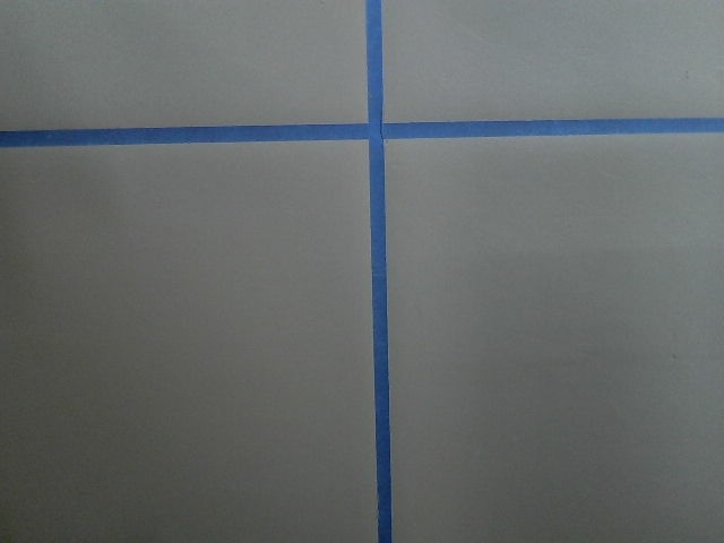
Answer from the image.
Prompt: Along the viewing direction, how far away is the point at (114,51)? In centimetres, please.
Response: 31.9

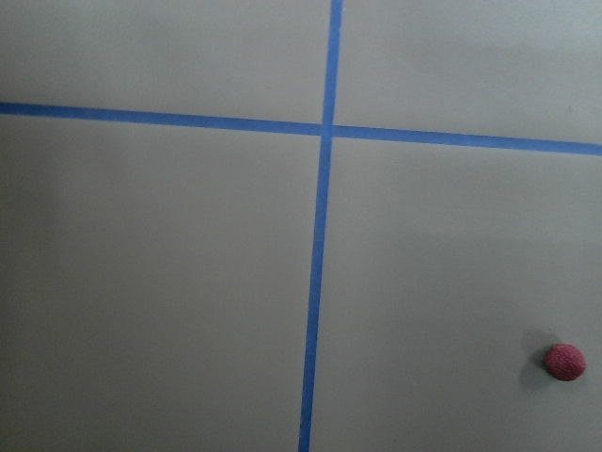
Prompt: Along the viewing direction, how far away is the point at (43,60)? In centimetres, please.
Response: 36.9

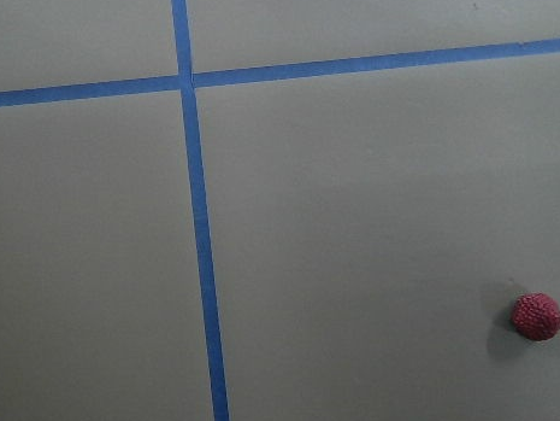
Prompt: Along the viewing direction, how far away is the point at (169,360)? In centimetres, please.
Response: 37.0

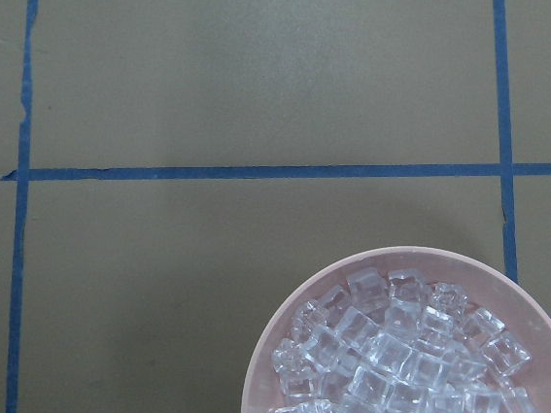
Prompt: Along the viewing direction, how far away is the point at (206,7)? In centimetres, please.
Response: 39.3

